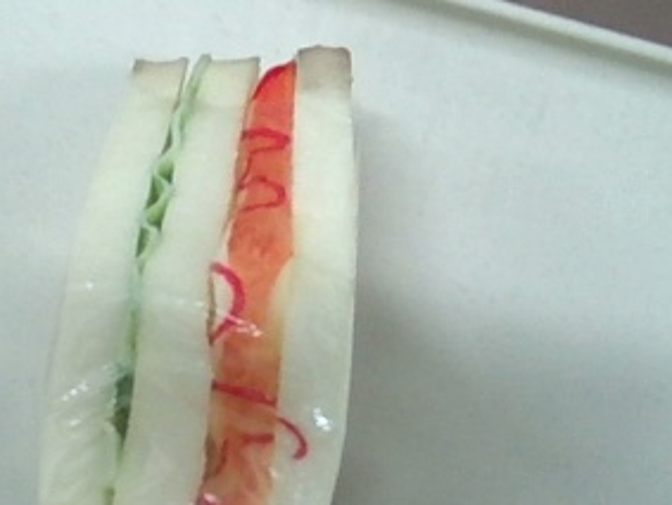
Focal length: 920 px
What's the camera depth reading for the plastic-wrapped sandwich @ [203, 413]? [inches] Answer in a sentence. The depth of the plastic-wrapped sandwich @ [203, 413] is 5.2 inches.
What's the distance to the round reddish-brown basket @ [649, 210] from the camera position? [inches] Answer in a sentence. I don't see any round reddish-brown basket in this image.
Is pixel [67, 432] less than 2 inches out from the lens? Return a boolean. false
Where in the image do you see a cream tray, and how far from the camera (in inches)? [666, 318], 9.5 inches
